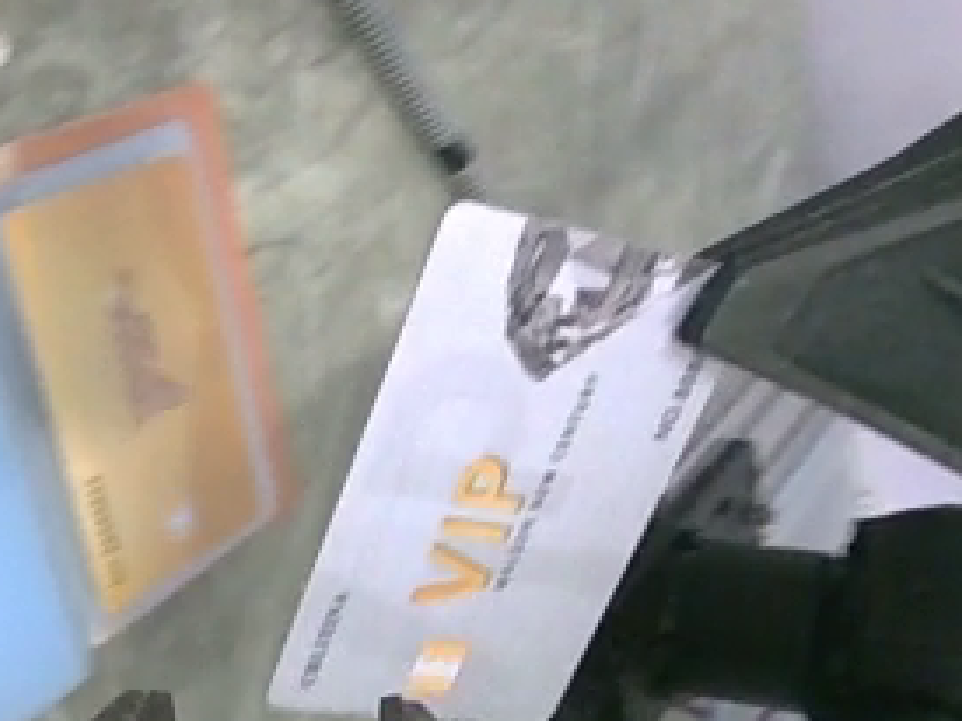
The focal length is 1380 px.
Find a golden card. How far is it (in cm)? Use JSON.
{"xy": [134, 302], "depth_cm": 28.5}
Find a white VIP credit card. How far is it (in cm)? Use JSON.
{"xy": [536, 407], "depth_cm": 20.1}
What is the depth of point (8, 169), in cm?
26.4
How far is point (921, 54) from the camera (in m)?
0.659
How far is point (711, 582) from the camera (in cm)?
51.1
